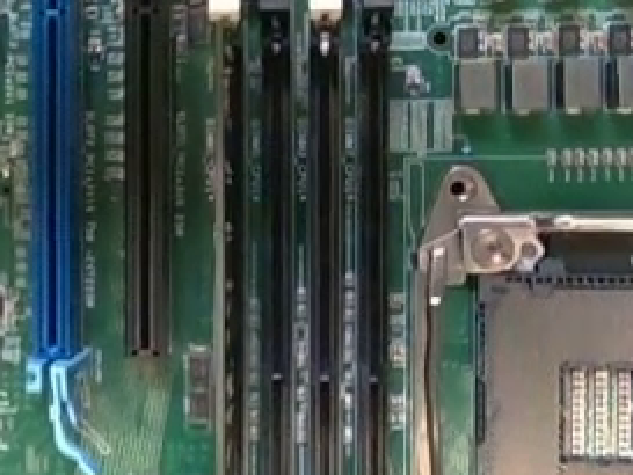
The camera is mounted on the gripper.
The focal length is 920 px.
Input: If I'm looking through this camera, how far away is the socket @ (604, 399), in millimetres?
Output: 207mm
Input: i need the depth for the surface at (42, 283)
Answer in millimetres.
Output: 193mm
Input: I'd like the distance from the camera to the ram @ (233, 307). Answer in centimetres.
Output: 20.3cm
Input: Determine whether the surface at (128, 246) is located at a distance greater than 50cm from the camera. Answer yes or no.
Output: no
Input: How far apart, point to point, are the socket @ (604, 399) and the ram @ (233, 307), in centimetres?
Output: 8.0cm
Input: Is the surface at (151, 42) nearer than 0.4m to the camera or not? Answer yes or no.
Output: yes
